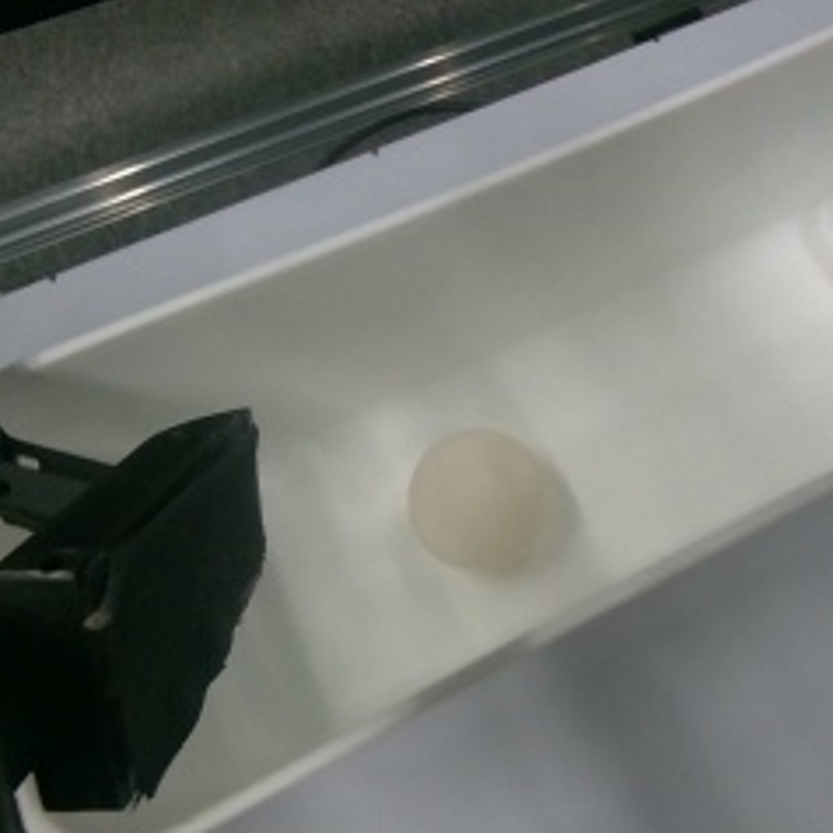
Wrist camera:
Give your best guess for how wide the cream-coloured ball is. Measure in m. Tell me briefly.
I'd say 0.043 m.
What's the camera's distance to the cream-coloured ball, in m? Tell me briefly.
I'd estimate 0.243 m.
From this vantage point, how far off is the white rectangular plastic bin, in m? Tell me briefly.
The white rectangular plastic bin sits about 0.267 m away.
